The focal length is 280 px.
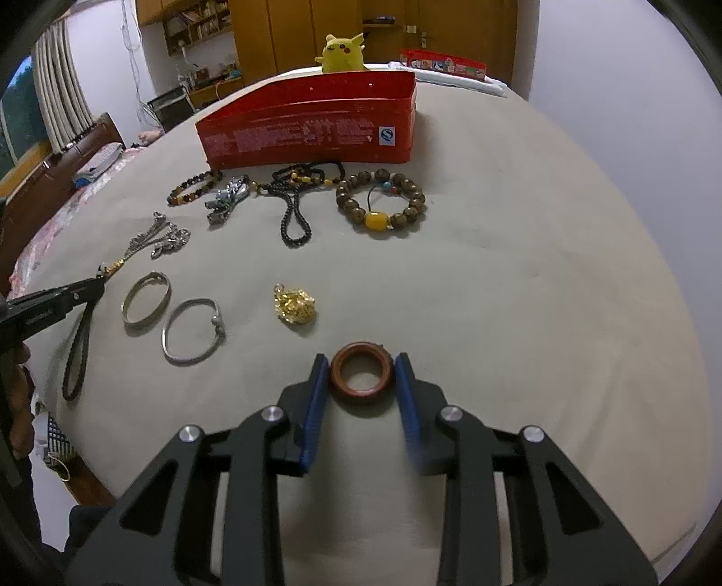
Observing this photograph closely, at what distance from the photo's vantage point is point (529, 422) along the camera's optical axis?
0.349 ft

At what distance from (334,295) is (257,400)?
0.233ft

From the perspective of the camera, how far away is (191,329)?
145 mm

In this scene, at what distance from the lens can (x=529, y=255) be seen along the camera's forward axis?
171 millimetres

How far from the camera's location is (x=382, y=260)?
0.563ft

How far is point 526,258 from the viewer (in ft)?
0.555

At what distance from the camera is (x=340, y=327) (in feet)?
0.472

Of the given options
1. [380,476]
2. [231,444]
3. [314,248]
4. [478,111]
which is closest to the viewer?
[231,444]

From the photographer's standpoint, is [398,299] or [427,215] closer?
[398,299]

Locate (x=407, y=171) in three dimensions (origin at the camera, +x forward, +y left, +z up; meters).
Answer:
(0.241, -0.042, 0.118)

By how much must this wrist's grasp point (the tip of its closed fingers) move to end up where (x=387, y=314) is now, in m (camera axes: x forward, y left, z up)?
(0.018, -0.012, 0.026)

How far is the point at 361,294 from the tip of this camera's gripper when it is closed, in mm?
46

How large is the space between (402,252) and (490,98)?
641 millimetres

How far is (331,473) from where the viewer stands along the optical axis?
3.93 inches

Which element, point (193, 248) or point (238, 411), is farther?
point (193, 248)

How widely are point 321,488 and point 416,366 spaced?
0.072 m

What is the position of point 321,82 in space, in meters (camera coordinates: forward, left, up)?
(0.361, 0.068, 0.360)

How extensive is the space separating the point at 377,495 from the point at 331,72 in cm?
93.2

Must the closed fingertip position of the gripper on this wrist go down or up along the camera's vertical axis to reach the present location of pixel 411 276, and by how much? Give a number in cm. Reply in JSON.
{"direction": "up", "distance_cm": 4.8}

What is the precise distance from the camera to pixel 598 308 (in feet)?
0.464

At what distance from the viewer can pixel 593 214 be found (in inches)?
8.19

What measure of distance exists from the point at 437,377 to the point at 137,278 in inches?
9.41

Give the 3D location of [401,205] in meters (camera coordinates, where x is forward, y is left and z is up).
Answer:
(0.207, -0.031, 0.071)

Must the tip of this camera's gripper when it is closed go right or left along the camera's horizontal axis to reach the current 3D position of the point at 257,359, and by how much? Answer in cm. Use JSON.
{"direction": "left", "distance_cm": 5.5}

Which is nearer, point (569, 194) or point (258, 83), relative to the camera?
point (569, 194)

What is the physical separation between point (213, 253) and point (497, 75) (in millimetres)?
2988

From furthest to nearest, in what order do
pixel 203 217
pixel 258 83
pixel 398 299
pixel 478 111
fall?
1. pixel 258 83
2. pixel 478 111
3. pixel 203 217
4. pixel 398 299
